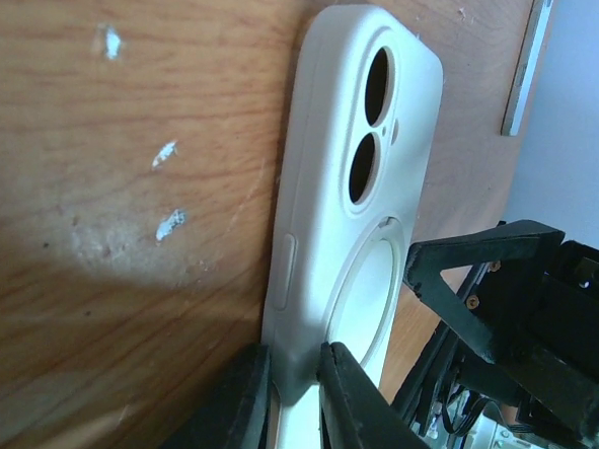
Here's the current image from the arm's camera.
(1) Work out how far the point at <529, 169> is from the camera's viewpoint. I need it in centimetres.
Solution: Approx. 59.9 cm
(2) Which has the lower depth value, the point at <144, 82> or the point at <573, 224>?
Solution: The point at <144, 82>
(3) Is the point at <328, 378> or the point at <532, 32> the nearer one?
Solution: The point at <328, 378>
(4) Next, the distance between the point at <144, 82> and the point at <532, 32>. I need it in centimetres.
Solution: Approx. 38.3 cm
